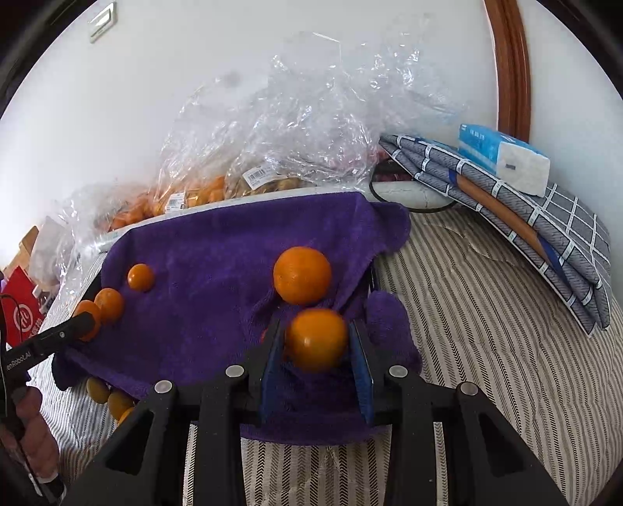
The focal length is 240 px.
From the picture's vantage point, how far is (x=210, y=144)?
0.336 metres

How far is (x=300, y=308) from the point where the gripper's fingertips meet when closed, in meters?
0.041

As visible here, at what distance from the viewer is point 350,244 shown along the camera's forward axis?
0.637ft

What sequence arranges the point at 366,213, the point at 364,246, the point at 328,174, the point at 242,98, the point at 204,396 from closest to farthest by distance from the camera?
the point at 204,396, the point at 364,246, the point at 366,213, the point at 328,174, the point at 242,98

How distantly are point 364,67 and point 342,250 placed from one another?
7.10 inches

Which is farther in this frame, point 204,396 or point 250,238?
point 250,238

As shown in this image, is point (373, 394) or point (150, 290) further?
point (150, 290)

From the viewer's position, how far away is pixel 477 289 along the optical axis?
0.164m

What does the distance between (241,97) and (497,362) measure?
45.4 cm

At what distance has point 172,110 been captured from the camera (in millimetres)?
313

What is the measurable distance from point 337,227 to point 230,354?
0.466ft

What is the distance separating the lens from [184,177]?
1.148ft

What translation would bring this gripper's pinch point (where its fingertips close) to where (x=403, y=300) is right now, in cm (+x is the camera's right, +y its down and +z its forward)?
(6.5, -1.0, 4.3)

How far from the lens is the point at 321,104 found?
0.811ft

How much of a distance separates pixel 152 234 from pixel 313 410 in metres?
0.292

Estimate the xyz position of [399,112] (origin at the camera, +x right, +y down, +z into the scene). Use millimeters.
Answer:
(80, -146, 186)

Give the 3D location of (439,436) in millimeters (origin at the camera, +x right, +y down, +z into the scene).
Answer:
(67, 94, 93)

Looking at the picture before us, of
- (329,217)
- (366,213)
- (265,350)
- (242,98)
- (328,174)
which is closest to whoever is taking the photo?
(265,350)

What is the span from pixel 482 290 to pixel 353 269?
11.3 centimetres

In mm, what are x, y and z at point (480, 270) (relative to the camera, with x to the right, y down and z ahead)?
(146, 5, 177)

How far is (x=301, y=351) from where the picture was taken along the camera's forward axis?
0.345 feet

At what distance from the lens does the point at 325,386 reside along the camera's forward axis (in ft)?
0.409

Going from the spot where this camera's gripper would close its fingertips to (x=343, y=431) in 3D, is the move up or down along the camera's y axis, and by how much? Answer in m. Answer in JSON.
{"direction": "down", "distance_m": 0.039}

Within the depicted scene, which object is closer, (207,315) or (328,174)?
(207,315)

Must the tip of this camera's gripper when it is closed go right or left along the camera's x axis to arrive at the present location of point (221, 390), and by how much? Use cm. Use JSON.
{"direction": "left", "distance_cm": 3.2}

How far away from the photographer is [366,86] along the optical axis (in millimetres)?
178

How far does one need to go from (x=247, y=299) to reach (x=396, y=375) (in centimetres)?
13.4
